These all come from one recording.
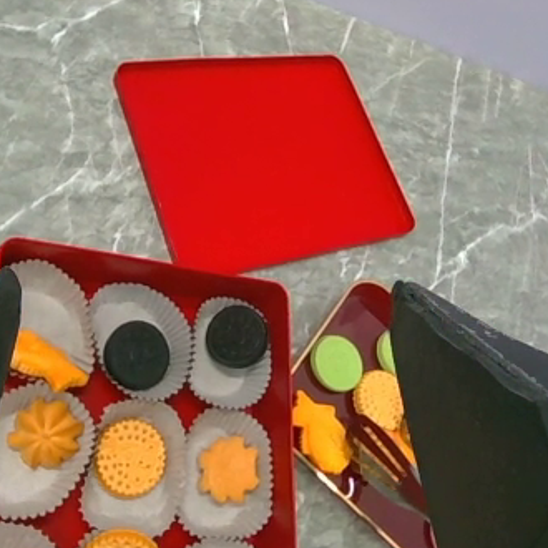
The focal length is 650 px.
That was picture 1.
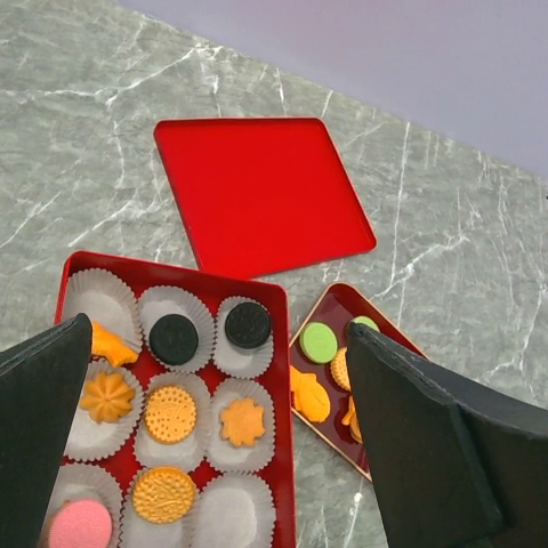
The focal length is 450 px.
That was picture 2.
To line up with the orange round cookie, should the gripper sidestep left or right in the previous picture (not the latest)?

left

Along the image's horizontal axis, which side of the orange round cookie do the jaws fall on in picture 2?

right

